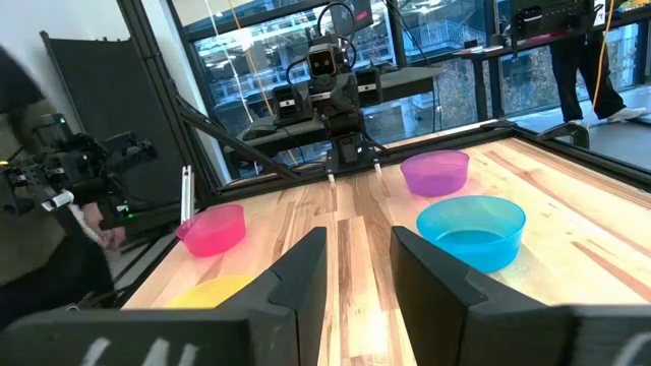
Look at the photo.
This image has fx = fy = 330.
Of the blue bowl at (473,224) and the purple plastic bowl at (446,177), the shallower in depth is the blue bowl.
The purple plastic bowl at (446,177) is approximately 10.7 centimetres in width.
